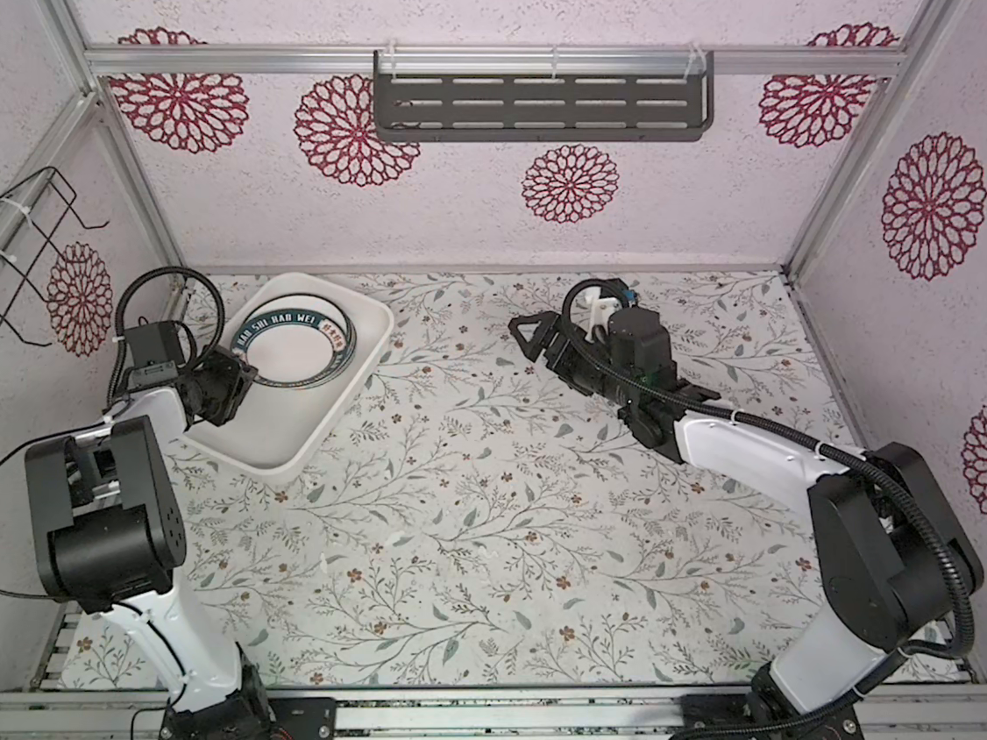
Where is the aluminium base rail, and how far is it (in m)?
(923, 734), 0.771 m
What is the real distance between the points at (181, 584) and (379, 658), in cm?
34.3
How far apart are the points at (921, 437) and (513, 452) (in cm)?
60.7
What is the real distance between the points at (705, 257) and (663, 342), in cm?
66.2
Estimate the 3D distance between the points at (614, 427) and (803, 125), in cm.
58.6
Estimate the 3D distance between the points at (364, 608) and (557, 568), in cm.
26.2
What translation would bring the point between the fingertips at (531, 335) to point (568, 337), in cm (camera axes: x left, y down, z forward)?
-3.3, 0.2, -10.6
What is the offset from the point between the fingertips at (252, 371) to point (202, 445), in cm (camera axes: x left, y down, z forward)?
4.7, 10.1, -7.5
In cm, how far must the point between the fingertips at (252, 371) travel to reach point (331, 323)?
15.6
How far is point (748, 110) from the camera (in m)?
1.044
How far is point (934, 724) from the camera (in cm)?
77.3
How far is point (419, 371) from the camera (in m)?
1.099
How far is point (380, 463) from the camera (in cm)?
98.8
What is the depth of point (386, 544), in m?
0.907
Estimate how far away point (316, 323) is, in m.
1.088
